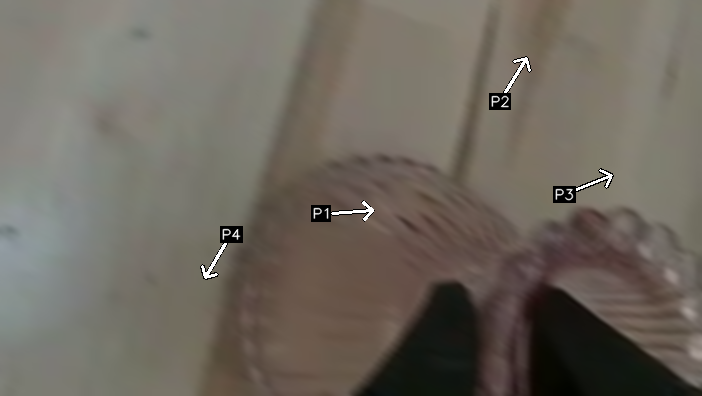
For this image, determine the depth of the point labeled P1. Its depth is about 18.7 cm.
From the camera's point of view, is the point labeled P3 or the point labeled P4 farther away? The point labeled P3 is the farther one.
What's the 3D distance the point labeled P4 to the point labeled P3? That's roughly 10.6 cm.
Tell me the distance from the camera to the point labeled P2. Maybe 20.2 cm.
